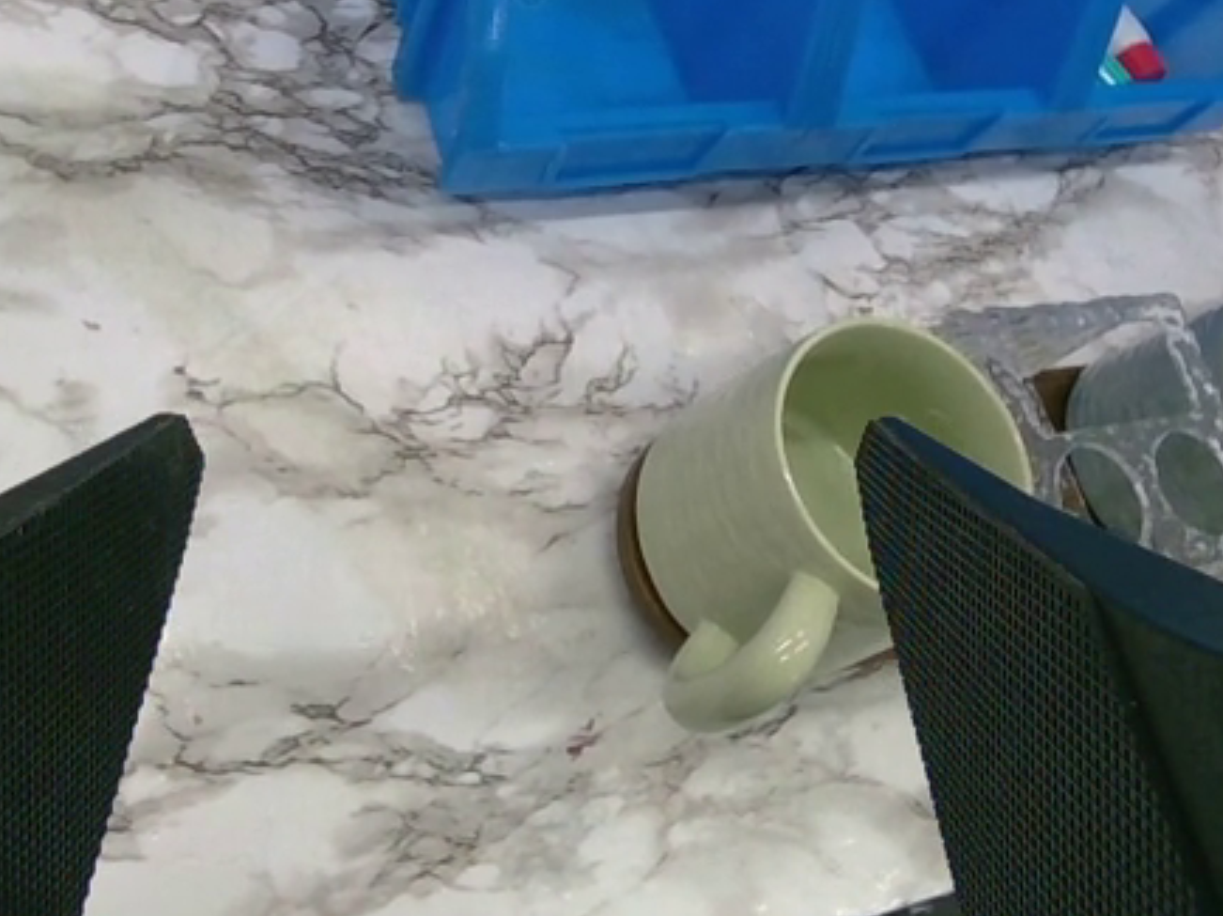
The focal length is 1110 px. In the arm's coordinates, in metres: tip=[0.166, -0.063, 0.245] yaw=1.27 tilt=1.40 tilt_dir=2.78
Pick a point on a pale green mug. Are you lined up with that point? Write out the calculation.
Pale green mug: pixel (750, 528)
Going straight down, the gripper lands at: (303, 716)
Gap right in the picture ≈ 0.111 m
Gap up in the picture ≈ 0.043 m
Picture right, in the arm's axes = (cos(yaw), sin(yaw)) = (cos(1.27), sin(1.27)) = (0.296, 0.955)
Picture up, in the arm's axes = (-sin(yaw), cos(yaw)) = (-0.955, 0.296)
Move = gap right * picture right + gap up * picture up = 0.111 * (0.296, 0.955) + 0.043 * (-0.955, 0.296) = (-0.008, 0.119) m
Target = tip + move = (0.166, -0.063) + (-0.008, 0.119) = (0.158, 0.056) m
Length of the move = sqrt((-0.008)^2 + 0.119^2) = 0.119 m
Lined up (within 0.02 m)? 0.119 >= 0.02, so no
